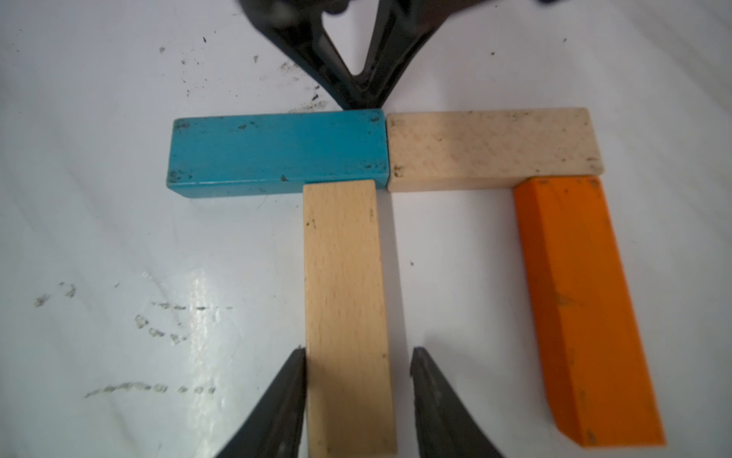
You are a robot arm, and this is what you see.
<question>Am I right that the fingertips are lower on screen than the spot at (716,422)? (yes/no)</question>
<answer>no</answer>
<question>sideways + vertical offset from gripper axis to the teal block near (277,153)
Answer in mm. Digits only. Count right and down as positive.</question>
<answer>[-33, -64]</answer>
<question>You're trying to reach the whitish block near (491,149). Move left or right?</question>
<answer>right</answer>
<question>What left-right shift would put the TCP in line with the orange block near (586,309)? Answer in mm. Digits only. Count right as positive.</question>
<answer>83</answer>
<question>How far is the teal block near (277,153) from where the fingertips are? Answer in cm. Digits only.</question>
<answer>8.3</answer>
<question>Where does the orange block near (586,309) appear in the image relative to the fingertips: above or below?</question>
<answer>above</answer>
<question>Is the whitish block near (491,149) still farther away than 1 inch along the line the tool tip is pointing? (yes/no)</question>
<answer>yes</answer>
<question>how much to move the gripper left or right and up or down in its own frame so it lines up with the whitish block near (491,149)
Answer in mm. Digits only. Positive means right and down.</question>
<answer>[55, -65]</answer>
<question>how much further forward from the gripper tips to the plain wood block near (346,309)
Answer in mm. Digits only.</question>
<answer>6</answer>
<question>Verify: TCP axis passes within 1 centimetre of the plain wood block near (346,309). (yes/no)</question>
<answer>no</answer>
